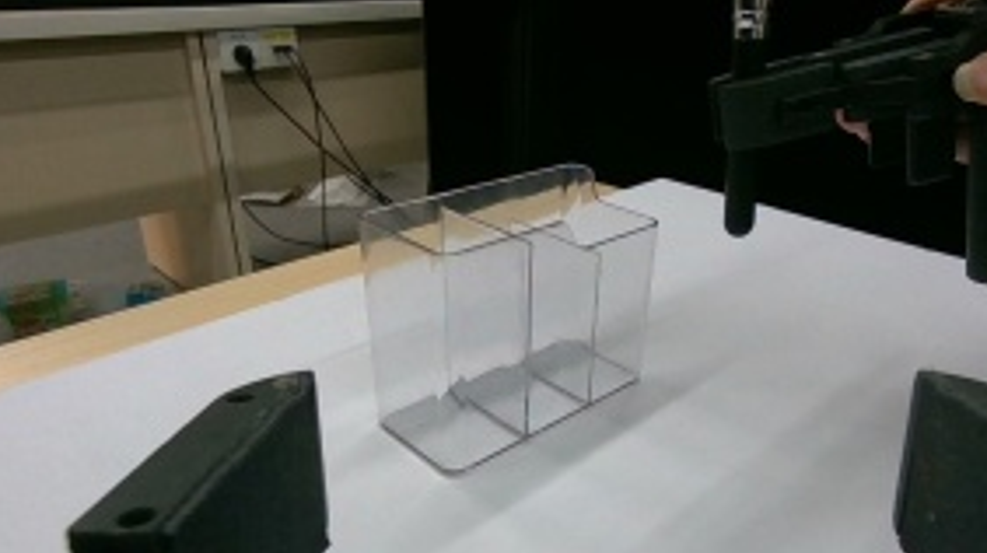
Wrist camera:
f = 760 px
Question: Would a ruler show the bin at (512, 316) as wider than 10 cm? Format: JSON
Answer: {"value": true}

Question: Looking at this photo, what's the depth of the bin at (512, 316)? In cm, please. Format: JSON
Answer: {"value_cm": 30.8}

